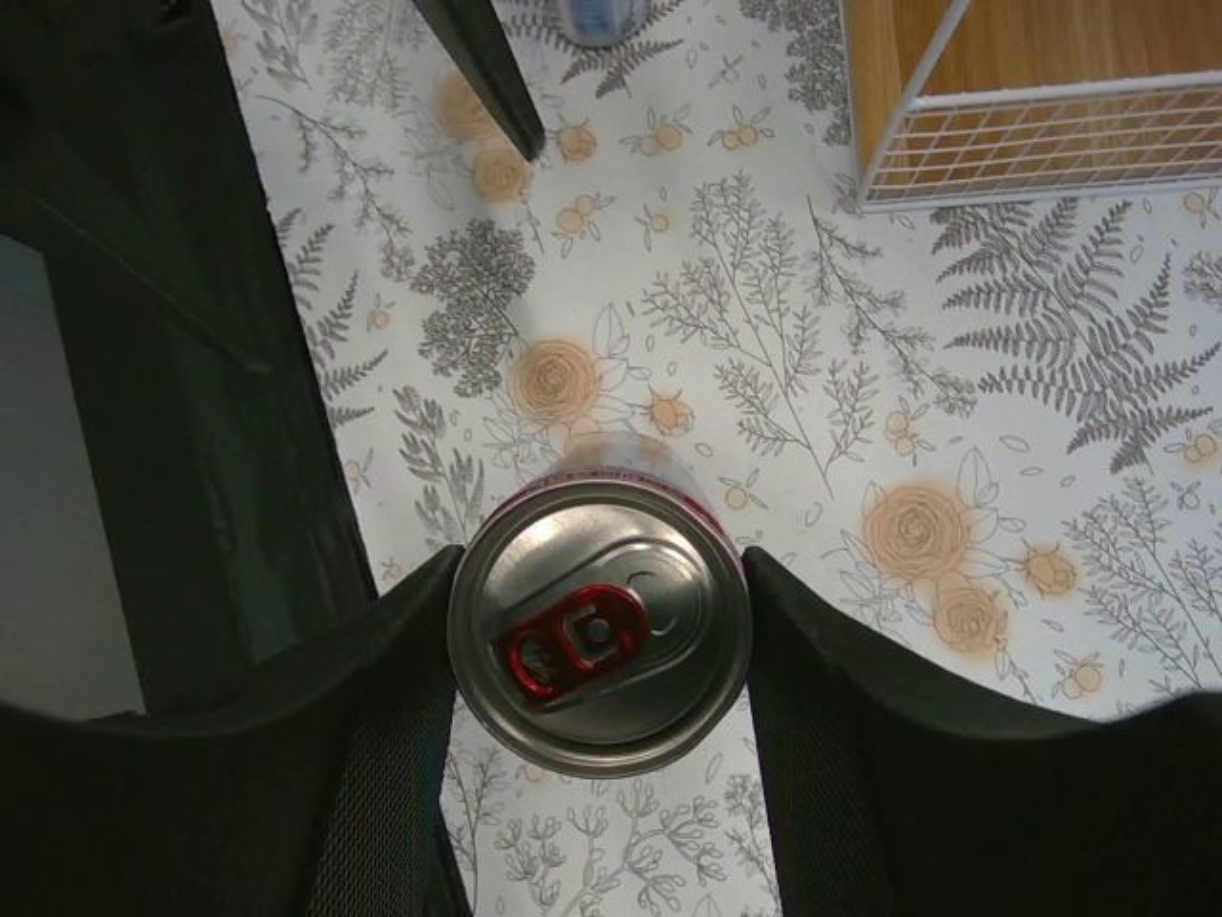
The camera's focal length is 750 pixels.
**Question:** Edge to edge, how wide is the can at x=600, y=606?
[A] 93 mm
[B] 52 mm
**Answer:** [B]

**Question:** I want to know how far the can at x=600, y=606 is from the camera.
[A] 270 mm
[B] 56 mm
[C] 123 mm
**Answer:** [C]

